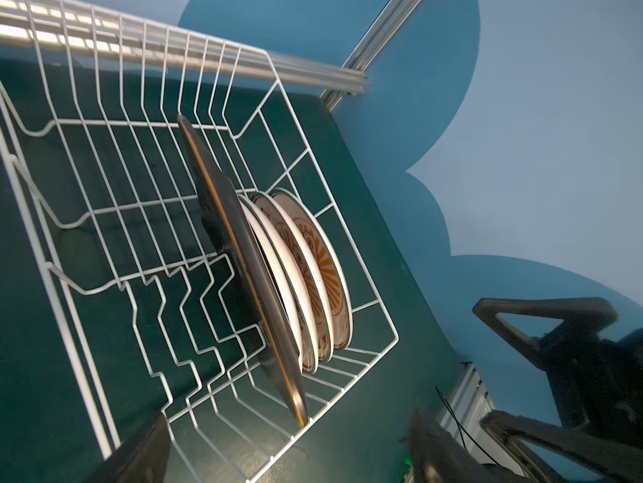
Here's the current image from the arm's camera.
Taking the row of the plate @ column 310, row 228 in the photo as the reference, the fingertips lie below it.
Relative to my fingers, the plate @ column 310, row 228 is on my right.
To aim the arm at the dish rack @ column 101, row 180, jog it 219 millimetres to the left and 31 millimetres up.
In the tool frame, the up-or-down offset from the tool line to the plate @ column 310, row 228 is 5 millimetres up.
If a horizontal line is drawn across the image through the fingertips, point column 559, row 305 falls above it.
